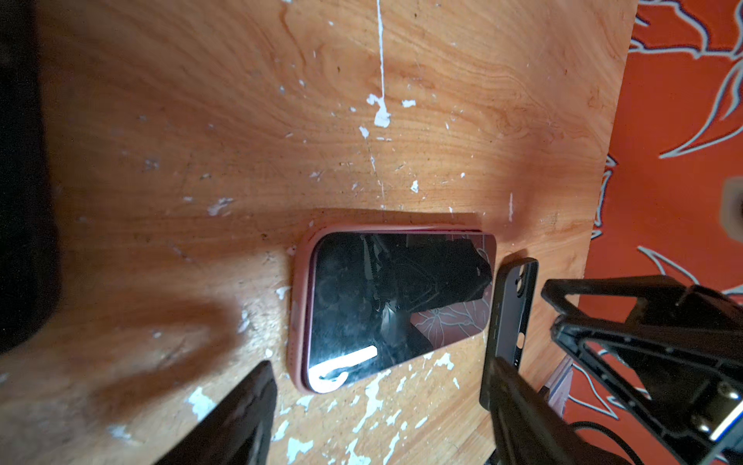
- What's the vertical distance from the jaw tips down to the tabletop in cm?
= 4.4
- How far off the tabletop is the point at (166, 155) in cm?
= 0.0
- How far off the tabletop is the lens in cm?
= 10.6
